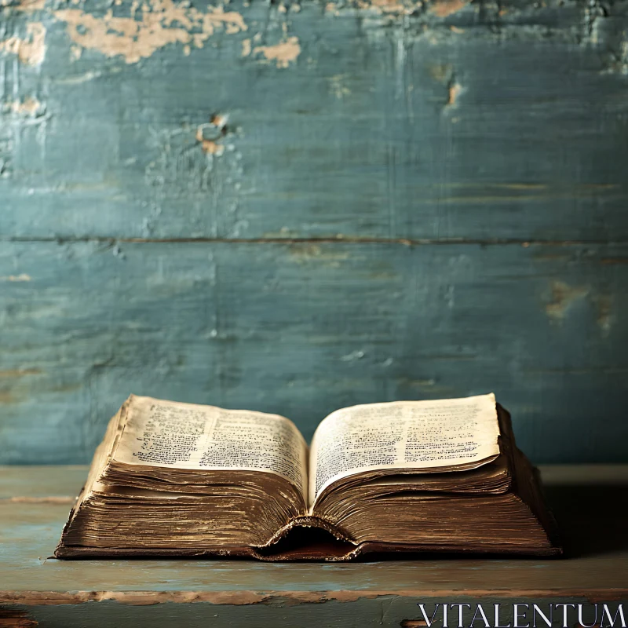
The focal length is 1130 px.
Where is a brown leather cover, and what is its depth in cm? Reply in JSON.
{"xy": [341, 549], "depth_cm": 82.9}
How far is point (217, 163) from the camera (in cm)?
107.0
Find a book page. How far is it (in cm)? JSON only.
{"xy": [212, 440], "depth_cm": 89.0}
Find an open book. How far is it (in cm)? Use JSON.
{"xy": [307, 488], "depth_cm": 86.7}
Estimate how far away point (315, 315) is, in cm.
108.3
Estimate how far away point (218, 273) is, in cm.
107.7
